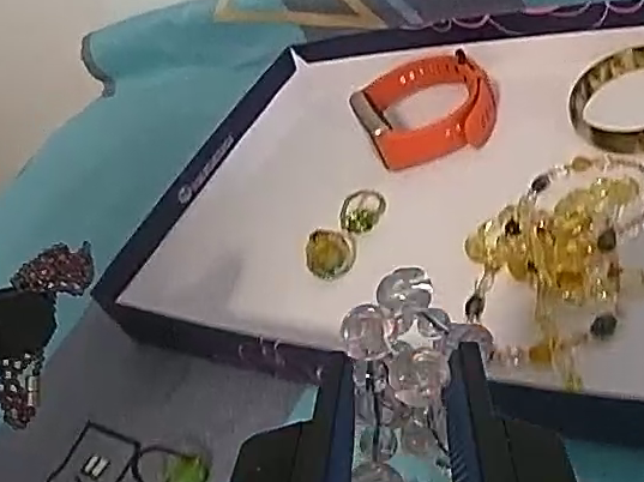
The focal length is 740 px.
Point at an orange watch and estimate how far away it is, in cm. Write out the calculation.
Position in the image: (465, 128)
Opposite edges: (364, 128), (495, 88)
Apparent size = √((495 - 364)² + (128 - 88)²) = 137 px
Physical size ≈ 5.9 cm
Distance = focal length × physical size / apparent size = 740 × 5.9 / 137 = 31.9 cm
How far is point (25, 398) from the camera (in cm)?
20.3
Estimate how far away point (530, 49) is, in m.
0.333
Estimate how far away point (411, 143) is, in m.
0.314
